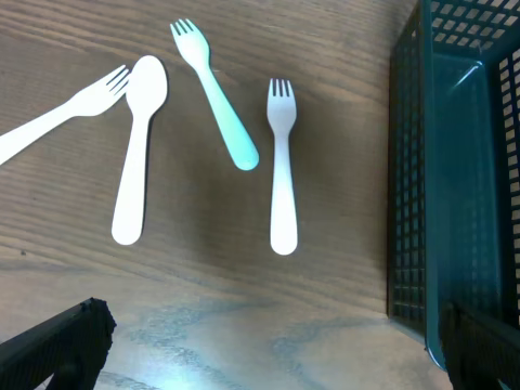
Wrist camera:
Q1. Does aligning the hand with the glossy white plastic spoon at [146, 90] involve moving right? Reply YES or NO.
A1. NO

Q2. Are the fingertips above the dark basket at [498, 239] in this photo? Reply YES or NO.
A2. NO

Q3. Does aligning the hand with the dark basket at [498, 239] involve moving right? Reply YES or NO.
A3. YES

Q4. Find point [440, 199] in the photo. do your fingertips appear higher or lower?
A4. lower

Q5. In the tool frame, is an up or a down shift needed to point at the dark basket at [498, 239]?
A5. down

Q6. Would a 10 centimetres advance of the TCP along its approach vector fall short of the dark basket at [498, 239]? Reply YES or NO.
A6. YES

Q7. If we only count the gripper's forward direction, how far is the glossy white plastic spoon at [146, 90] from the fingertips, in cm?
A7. 24.1

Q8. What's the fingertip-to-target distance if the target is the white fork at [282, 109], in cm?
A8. 24.6

